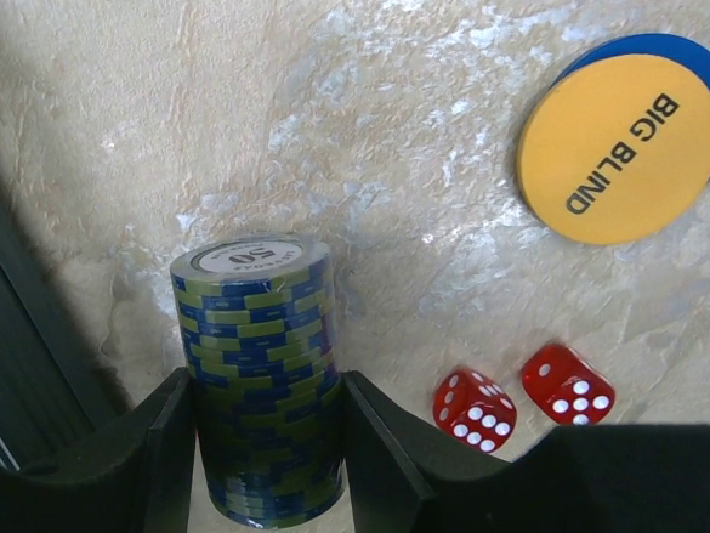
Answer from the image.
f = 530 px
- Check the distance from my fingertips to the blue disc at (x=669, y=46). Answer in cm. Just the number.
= 13.1
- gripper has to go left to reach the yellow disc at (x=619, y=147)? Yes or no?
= no
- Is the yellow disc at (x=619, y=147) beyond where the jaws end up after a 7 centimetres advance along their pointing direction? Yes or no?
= no
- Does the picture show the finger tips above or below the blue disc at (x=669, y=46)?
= below
